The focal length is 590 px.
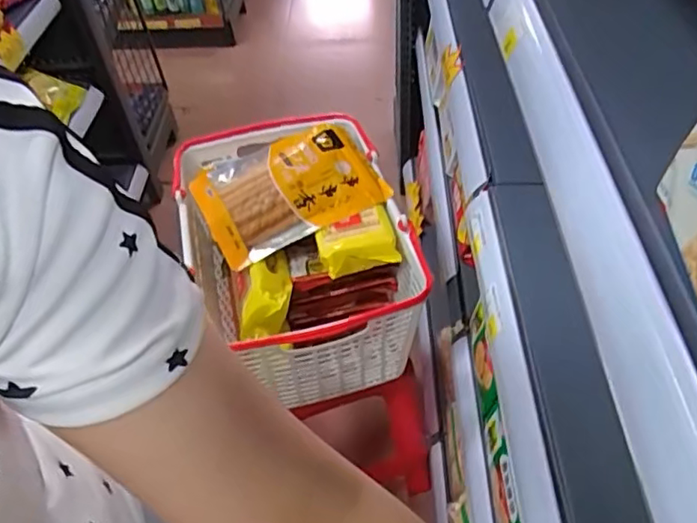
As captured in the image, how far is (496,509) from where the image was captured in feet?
2.24

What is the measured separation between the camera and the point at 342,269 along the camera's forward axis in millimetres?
786

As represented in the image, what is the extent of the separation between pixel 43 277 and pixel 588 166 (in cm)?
29.5

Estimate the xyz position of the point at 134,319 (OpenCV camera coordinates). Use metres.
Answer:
(-0.074, 0.020, 0.210)

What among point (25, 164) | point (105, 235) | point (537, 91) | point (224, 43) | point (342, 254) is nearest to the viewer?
point (25, 164)

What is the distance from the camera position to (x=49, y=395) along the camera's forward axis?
8.04 inches

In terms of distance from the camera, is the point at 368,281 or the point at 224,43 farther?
the point at 224,43

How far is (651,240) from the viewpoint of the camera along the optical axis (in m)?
0.29

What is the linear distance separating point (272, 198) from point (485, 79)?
0.55 m

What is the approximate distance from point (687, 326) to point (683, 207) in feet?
0.21

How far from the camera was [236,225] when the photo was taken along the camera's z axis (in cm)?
81.6

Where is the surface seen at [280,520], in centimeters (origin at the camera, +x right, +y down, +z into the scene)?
(-2.8, 10.7, 24.7)

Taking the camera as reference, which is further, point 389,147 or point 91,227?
point 389,147

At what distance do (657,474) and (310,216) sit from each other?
63.9 centimetres

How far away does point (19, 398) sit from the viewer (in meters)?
0.20

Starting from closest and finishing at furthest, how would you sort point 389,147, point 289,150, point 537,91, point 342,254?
point 537,91 → point 342,254 → point 289,150 → point 389,147

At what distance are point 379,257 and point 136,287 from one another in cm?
56.9

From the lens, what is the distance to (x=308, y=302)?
0.84 m

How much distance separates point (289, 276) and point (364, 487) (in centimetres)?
54.6

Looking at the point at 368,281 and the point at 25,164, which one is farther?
the point at 368,281

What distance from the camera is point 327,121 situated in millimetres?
916

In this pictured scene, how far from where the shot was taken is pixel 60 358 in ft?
0.65

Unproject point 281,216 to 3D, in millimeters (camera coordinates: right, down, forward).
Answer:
(-92, -61, 818)
